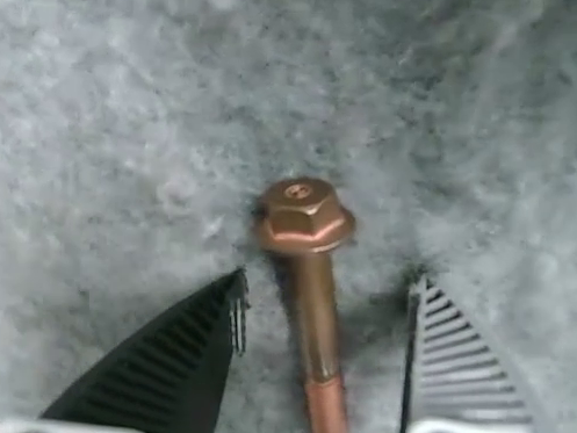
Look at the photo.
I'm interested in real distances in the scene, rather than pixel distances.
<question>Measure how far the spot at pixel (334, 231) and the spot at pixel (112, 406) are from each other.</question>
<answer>5.1 centimeters.</answer>
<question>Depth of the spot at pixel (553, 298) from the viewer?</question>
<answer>12.1 centimeters.</answer>
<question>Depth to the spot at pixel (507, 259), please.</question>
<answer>11.8 centimeters.</answer>
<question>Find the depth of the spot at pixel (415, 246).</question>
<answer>11.7 centimeters.</answer>
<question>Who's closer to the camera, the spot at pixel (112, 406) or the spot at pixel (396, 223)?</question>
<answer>The spot at pixel (112, 406).</answer>
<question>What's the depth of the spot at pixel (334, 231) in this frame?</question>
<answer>10.6 centimeters.</answer>
